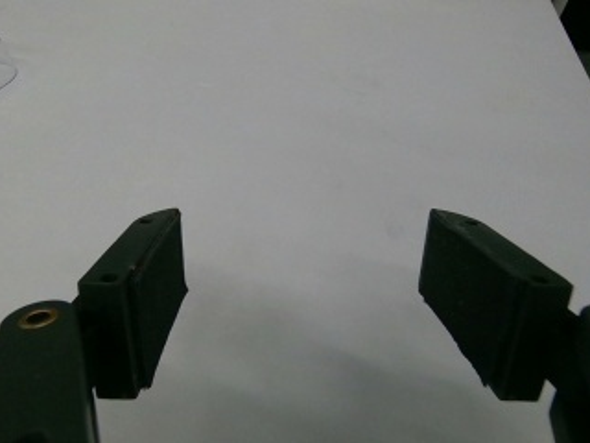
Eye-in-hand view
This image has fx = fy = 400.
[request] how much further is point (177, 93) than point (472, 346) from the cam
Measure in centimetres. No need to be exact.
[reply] 13 cm
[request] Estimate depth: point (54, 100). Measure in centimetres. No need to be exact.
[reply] 21 cm
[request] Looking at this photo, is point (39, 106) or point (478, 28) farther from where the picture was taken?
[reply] point (478, 28)
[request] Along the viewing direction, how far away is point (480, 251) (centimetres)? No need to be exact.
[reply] 8 cm
